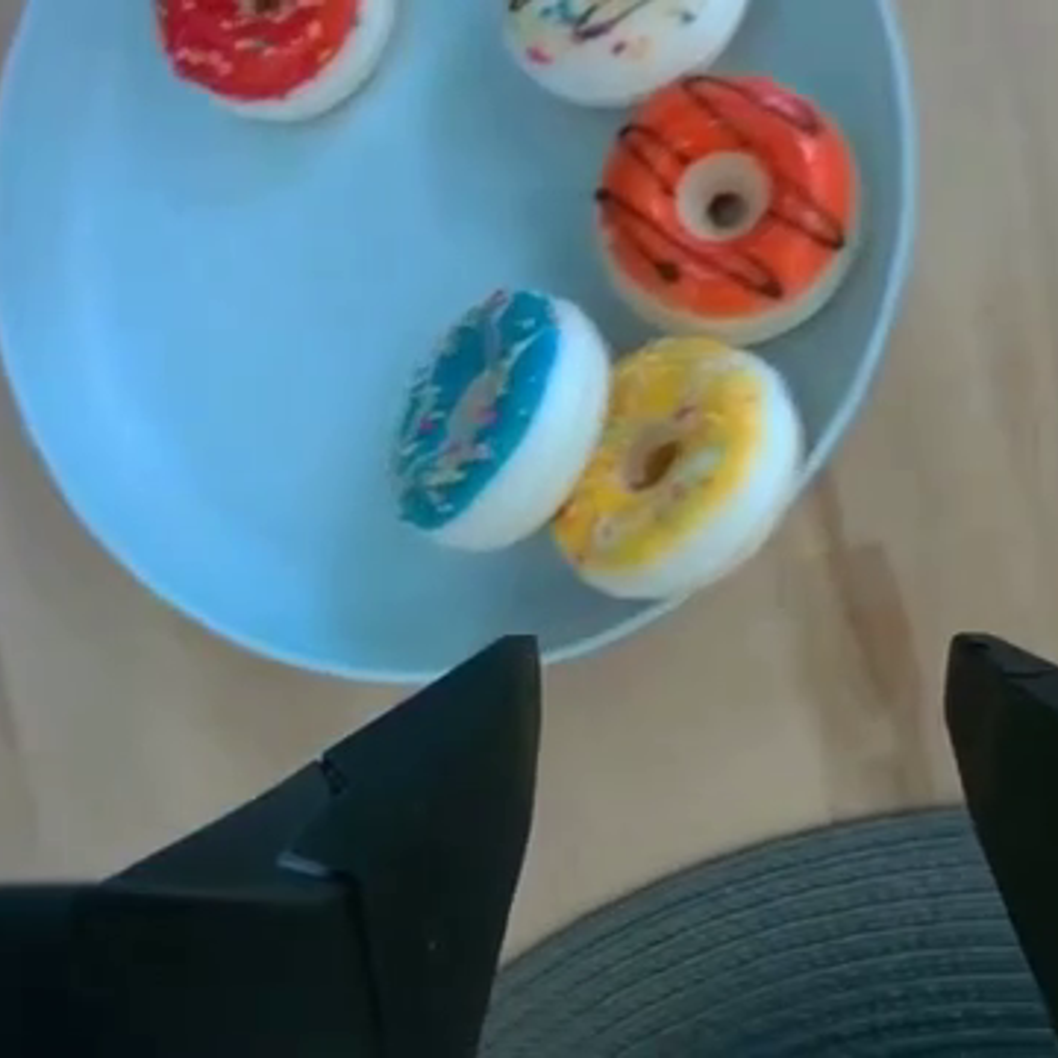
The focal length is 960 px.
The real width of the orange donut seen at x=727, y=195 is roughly 4.5 centimetres.
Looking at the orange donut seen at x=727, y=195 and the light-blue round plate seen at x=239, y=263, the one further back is the light-blue round plate.
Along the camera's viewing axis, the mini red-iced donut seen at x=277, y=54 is 18.4 centimetres out.
